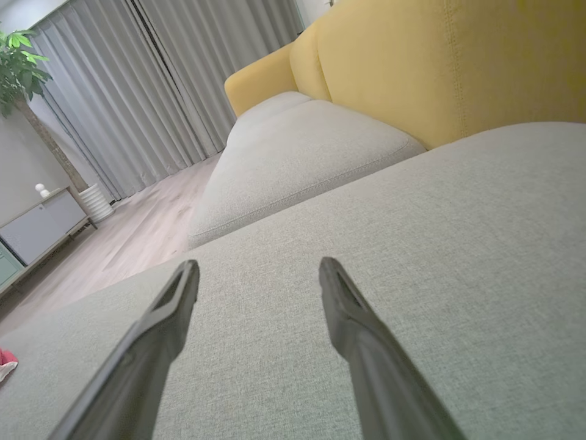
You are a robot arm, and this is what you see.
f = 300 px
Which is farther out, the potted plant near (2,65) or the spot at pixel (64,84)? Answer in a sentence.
Of the potted plant near (2,65) and the spot at pixel (64,84), the more remote from the camera is the spot at pixel (64,84).
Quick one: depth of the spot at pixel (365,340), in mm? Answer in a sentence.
Along the camera's viewing axis, the spot at pixel (365,340) is 75 millimetres out.
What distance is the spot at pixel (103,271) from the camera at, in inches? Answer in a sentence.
From where the picture was taken, the spot at pixel (103,271) is about 66.4 inches away.
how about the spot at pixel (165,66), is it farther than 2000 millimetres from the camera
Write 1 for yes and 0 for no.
1
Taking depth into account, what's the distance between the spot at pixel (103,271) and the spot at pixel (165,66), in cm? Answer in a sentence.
The estimated distance from the spot at pixel (165,66) to the spot at pixel (103,271) is 258.1 centimetres.
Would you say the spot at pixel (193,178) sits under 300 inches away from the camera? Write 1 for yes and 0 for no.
1
